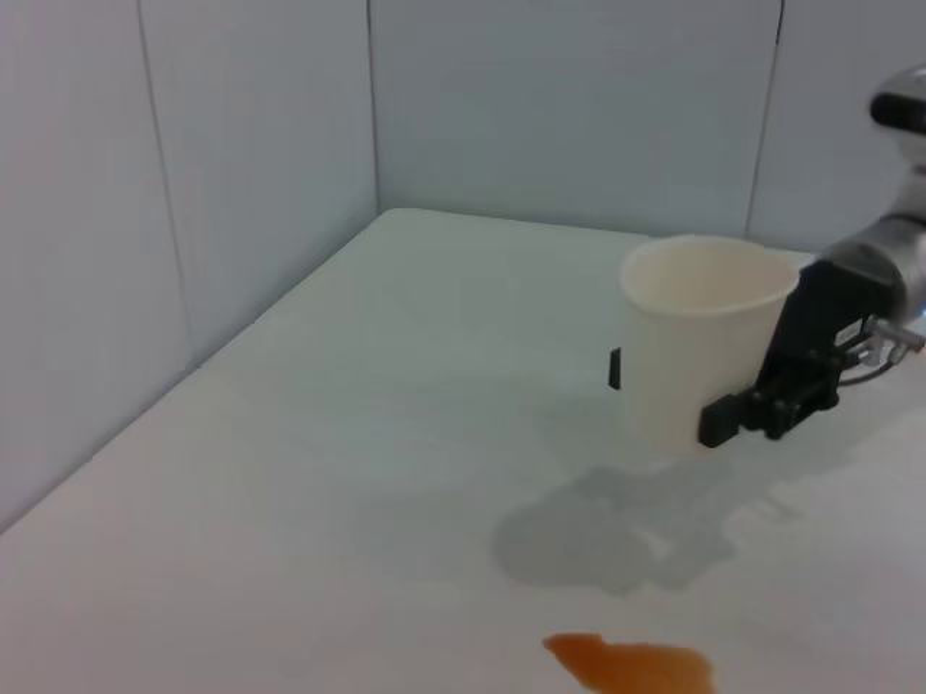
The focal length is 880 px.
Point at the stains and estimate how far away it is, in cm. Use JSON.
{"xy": [631, 665], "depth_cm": 40.9}
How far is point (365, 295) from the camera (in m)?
0.76
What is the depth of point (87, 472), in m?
0.53
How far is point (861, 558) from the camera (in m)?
0.48
